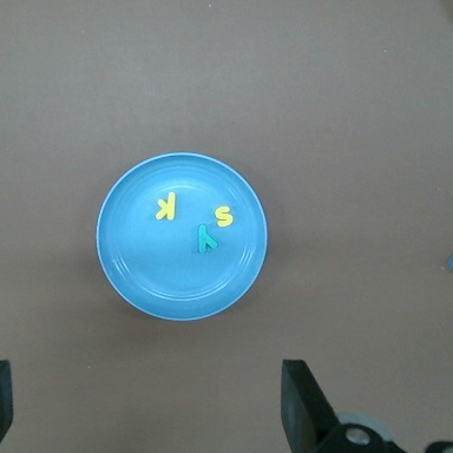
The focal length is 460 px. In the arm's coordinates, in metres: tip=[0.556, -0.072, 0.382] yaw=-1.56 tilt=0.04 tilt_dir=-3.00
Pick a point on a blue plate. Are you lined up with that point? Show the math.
Blue plate: pixel (182, 228)
Where the gripper would land: (167, 210)
Offset right in the image ≈ 0.018 m
Offset up in the image ≈ -0.022 m
Image right, in the arm's axes = (cos(yaw), sin(yaw)) = (cos(-1.56), sin(-1.56)) = (0.011, -1.000)
Image up, in the arm's axes = (-sin(yaw), cos(yaw)) = (1.000, 0.011)
Move = offset right · image right + offset up · image up = 0.018 · (0.011, -1.000) + (-0.022) · (1.000, 0.011) = (-0.022, -0.018) m
New position = tip + move = (0.556, -0.072) + (-0.022, -0.018) = (0.534, -0.090) m
Distance to move = √((-0.022)² + (-0.018)²) = 0.028 m
Lined up (within 0.02 m)? 0.028 ≥ 0.02, so no
